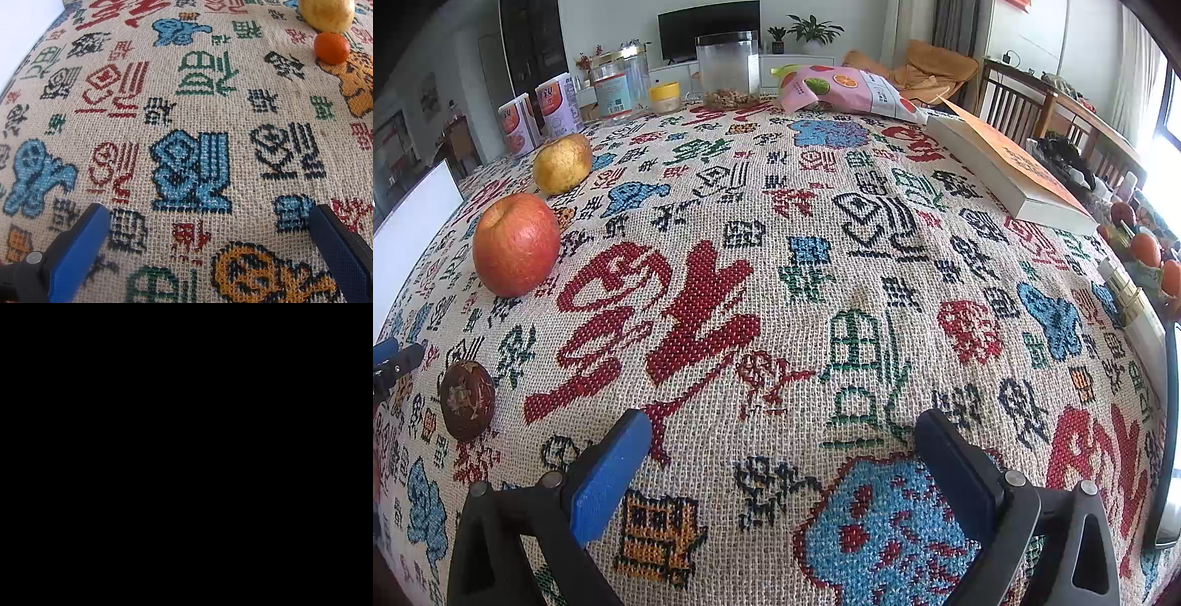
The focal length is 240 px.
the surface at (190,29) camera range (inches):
8.3
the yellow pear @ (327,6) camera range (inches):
6.8
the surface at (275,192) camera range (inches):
4.6
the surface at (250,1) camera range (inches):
9.7
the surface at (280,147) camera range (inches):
5.2
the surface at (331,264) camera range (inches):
3.1
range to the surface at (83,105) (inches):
6.5
